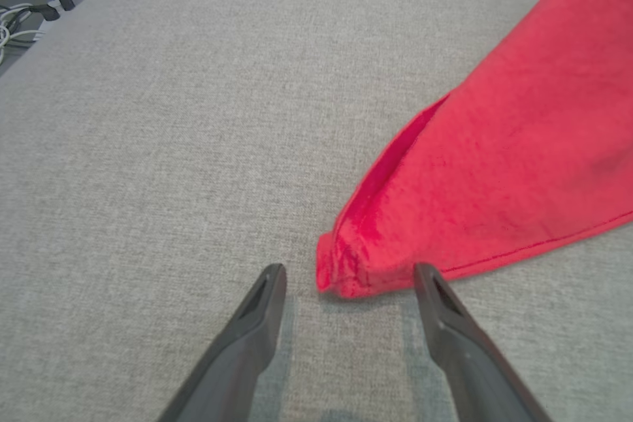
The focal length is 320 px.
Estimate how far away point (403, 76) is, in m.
0.182
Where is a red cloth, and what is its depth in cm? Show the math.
Position in the image: (609, 115)
Edge pixels: (509, 35), (579, 239)
Size in the image = sqrt((579 - 509)**2 + (239 - 35)**2) = 216 px
Actual size ~ 9.1 cm
Depth = focal length * actual size / size in the image = 320 * 9.1 / 216 = 13.5 cm
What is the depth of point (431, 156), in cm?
12.0
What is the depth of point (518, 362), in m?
0.114
